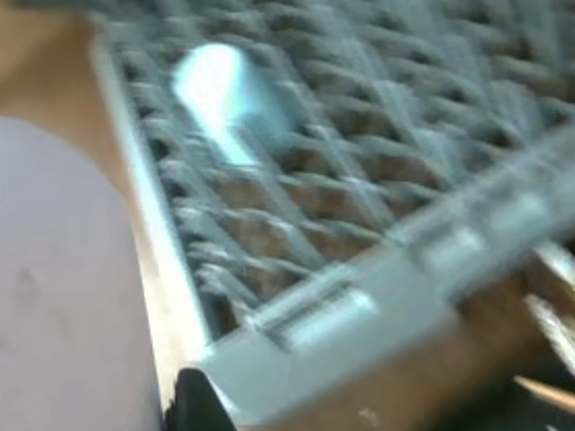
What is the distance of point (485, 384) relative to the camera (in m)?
0.424

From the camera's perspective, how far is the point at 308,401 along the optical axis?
0.477 metres

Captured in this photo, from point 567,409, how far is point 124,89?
0.482 meters

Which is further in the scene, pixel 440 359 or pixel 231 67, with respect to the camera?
pixel 231 67

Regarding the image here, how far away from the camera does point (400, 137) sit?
20.92 inches

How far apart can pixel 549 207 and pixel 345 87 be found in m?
0.216

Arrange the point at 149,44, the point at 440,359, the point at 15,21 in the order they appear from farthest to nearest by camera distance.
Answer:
the point at 15,21 > the point at 149,44 > the point at 440,359

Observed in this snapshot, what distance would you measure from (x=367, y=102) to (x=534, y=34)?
129 mm

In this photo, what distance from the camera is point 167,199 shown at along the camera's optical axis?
589 millimetres

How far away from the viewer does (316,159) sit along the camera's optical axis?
21.81 inches

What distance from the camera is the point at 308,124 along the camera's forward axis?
22.42 inches

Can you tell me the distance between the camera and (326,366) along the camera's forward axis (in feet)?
1.496

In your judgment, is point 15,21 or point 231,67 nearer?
point 231,67

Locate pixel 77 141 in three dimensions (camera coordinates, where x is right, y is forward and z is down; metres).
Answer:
(-0.238, 0.728, -0.083)

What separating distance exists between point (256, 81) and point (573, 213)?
23.5 cm

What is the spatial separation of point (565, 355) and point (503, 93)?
199mm

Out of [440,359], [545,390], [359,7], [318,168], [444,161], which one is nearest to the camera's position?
[545,390]

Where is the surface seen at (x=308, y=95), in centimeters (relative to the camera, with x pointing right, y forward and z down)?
(1.6, 58.7, -10.4)

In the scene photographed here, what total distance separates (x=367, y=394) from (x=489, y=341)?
0.271ft

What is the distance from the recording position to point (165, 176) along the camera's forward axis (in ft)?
1.990

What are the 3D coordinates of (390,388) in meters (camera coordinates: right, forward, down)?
(0.062, 0.461, 0.110)

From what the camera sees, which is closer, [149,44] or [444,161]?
[444,161]

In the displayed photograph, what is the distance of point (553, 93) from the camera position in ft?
1.648
